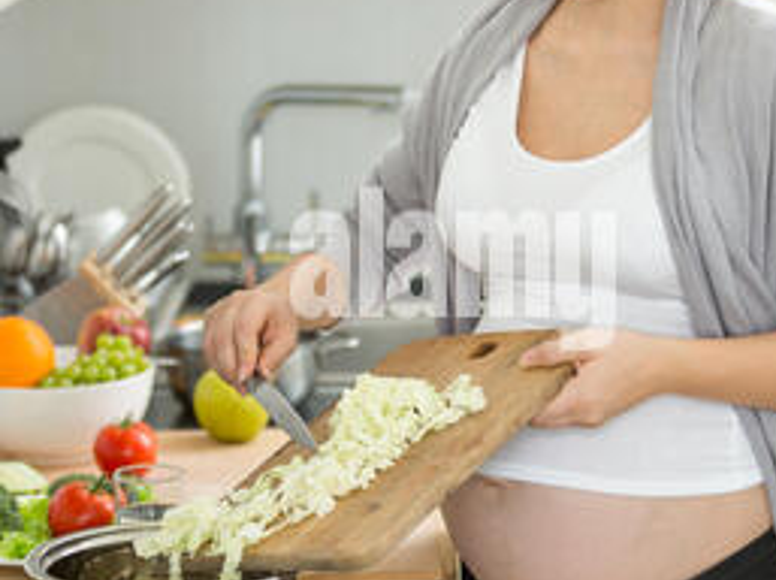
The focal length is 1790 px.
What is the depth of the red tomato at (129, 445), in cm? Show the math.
Edge pixels: (92, 448), (158, 448)
Physical size ≈ 7.8 cm
Size in the image = 158 − 92 = 66 px
Depth = focal length × physical size ÷ size in the image = 1790 × 7.8 ÷ 66 = 211.5 cm
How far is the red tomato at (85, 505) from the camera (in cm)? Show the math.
Edge pixels: (47, 508), (115, 508)
Physical size ≈ 7.0 cm
Size in the image = 115 − 47 = 68 px
Depth = focal length × physical size ÷ size in the image = 1790 × 7.0 ÷ 68 = 184.3 cm
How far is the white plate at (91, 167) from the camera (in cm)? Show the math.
Edge pixels: (11, 168), (187, 165)
Physical size ≈ 34.4 cm
Size in the image = √((187 − 11)² + (168 − 165)²) = 176 px
Depth = focal length × physical size ÷ size in the image = 1790 × 34.4 ÷ 176 = 349.9 cm
